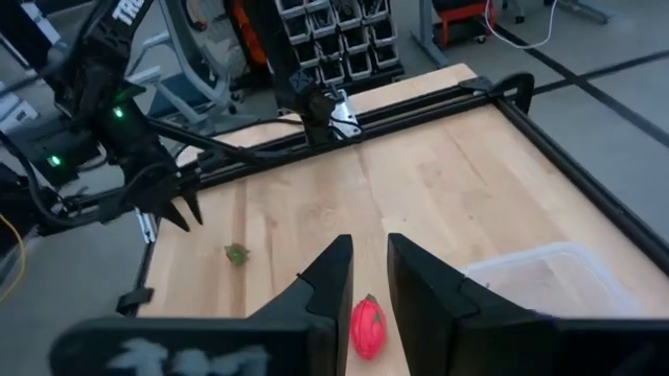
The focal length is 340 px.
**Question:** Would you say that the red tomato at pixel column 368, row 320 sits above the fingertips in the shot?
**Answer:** No.

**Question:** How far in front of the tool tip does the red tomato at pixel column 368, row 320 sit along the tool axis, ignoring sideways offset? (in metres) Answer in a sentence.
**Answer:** The fingertips would come level with the red tomato at pixel column 368, row 320 after a forward move of 0.231 m.

